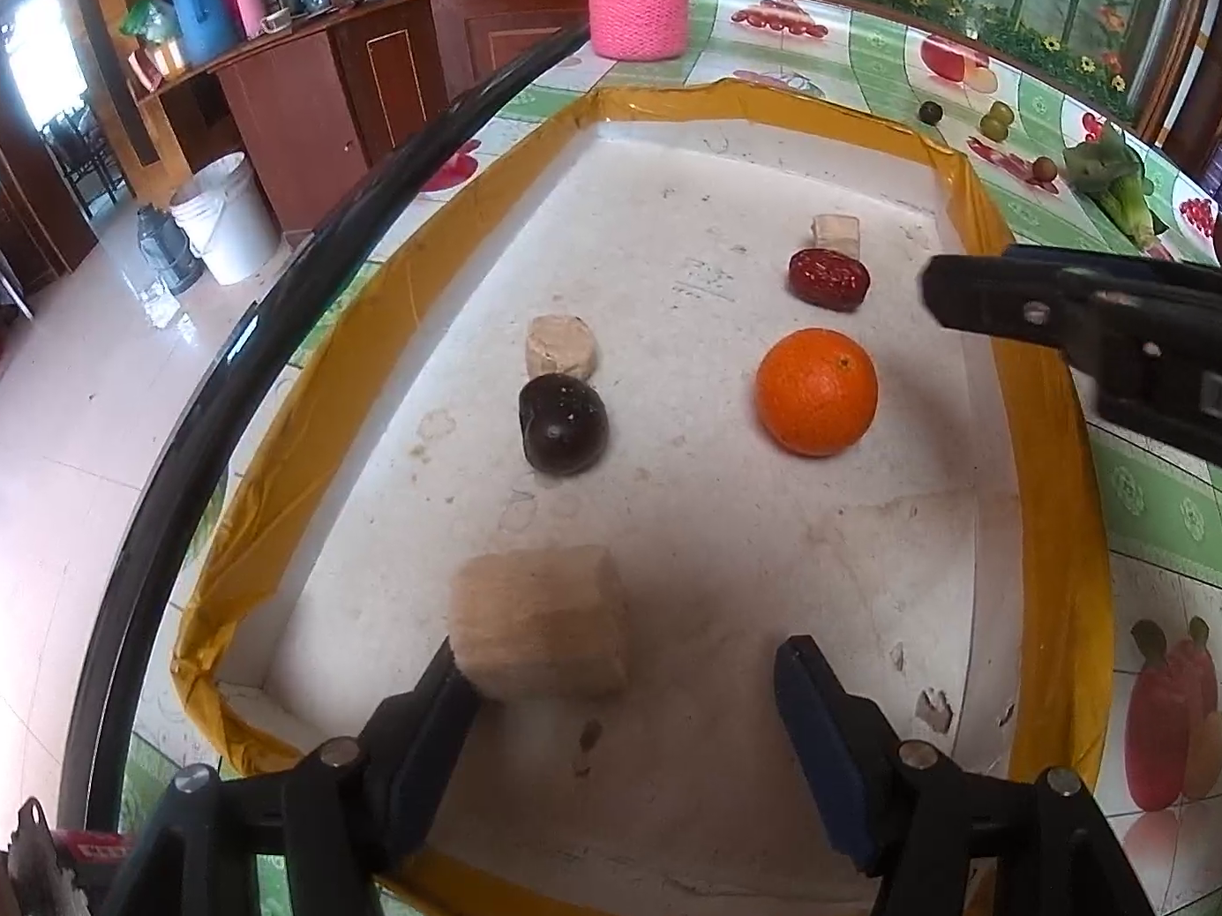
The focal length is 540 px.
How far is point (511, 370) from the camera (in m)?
0.16
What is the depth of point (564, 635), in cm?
10.2
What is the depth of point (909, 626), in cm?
12.6
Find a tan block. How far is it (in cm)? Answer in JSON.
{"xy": [540, 624], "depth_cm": 10.2}
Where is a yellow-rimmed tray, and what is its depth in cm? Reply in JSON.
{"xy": [1041, 461], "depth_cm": 11.3}
